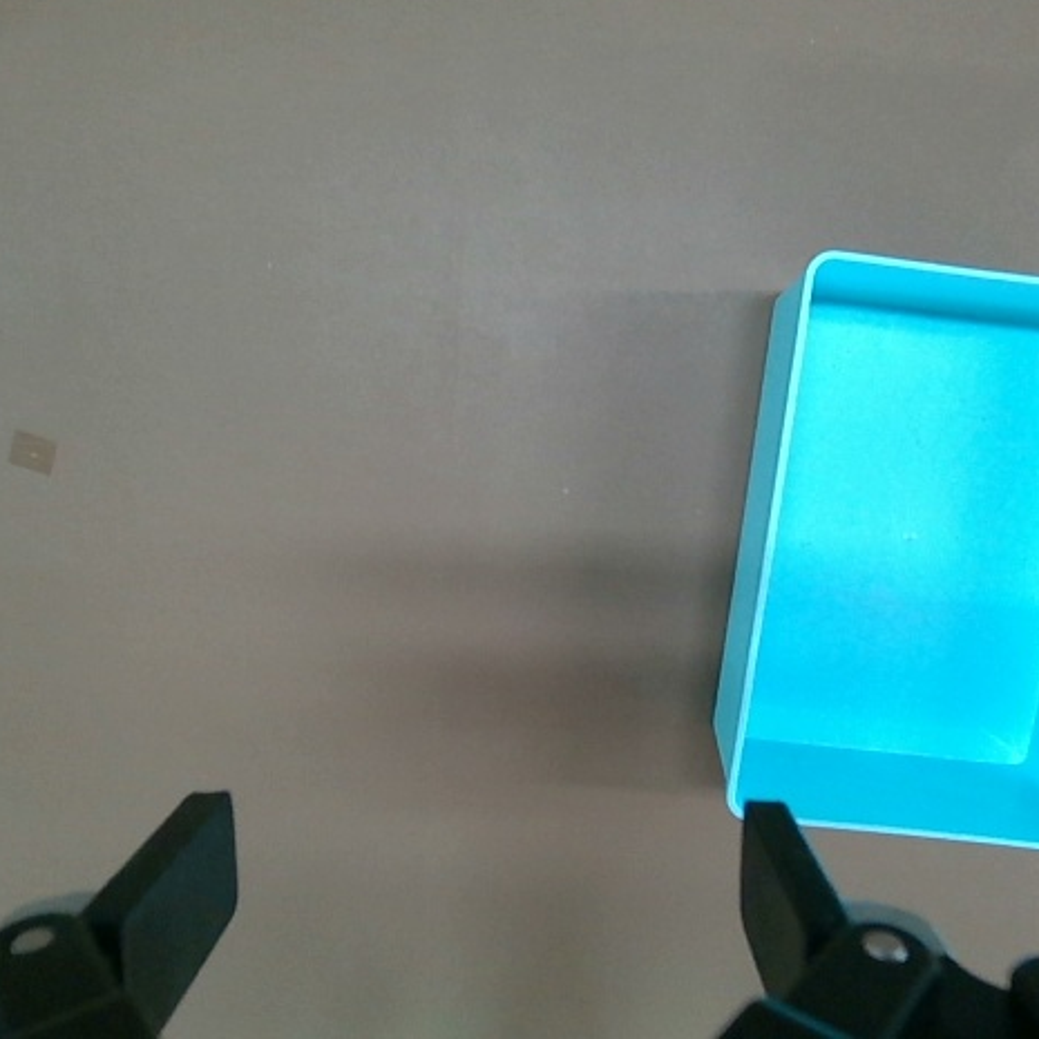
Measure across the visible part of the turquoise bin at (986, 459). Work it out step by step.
True span ~ 31.4 cm
Edge pixels: (938, 836), (1018, 276)
Span in the image = sqrt((1018 - 938)**2 + (836 - 276)**2) = 566 px
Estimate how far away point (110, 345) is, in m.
0.548
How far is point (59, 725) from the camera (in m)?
0.583
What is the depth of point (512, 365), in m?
0.548
